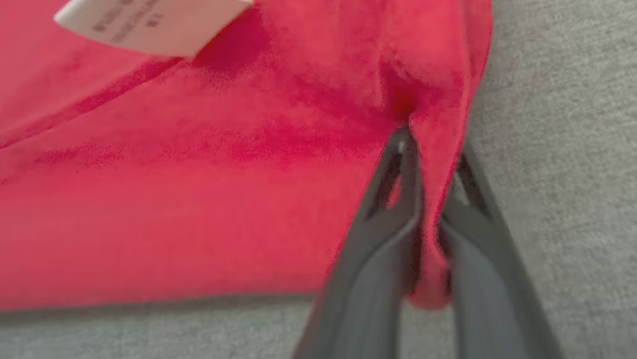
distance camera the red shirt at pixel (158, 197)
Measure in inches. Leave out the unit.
6.1
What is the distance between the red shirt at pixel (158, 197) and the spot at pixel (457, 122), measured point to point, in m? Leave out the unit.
0.093
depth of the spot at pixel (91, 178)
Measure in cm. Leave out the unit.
17.4
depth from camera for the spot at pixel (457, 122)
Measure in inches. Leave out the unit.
3.7
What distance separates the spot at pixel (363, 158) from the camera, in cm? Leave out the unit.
12.7
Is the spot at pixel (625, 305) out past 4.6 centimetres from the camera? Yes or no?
Yes
